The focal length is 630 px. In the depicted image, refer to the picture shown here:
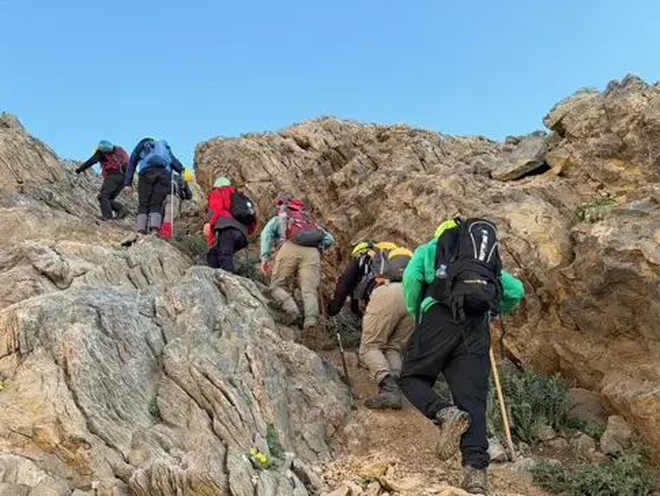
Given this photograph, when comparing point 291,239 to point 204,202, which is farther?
point 204,202

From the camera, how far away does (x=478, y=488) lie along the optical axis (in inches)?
281

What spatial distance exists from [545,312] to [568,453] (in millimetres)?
3288

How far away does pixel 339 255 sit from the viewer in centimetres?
1721

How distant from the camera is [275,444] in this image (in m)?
7.77

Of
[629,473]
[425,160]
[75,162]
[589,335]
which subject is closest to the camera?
[629,473]

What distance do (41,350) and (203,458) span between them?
9.57 ft

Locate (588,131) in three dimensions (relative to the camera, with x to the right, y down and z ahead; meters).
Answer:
(5.67, -2.55, 14.05)

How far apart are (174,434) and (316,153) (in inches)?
548

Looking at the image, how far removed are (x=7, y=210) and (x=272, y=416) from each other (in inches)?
341

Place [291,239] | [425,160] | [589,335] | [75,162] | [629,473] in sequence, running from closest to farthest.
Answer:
[629,473] → [589,335] → [291,239] → [425,160] → [75,162]

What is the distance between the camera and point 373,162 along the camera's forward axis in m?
18.9

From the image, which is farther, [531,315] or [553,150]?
[553,150]

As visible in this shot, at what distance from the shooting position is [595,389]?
10675mm

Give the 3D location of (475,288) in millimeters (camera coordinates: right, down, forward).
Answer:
(1715, 474, 7488)

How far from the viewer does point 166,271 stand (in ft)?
41.1

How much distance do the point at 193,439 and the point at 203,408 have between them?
555 mm

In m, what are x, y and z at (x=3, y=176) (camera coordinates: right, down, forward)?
(-8.36, -1.83, 15.65)

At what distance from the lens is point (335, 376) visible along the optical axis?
10.7 m

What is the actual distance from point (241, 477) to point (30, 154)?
46.3 ft

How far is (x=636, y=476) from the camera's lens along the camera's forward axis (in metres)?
7.94

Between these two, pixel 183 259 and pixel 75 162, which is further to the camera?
pixel 75 162

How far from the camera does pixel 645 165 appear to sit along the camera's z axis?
12560mm
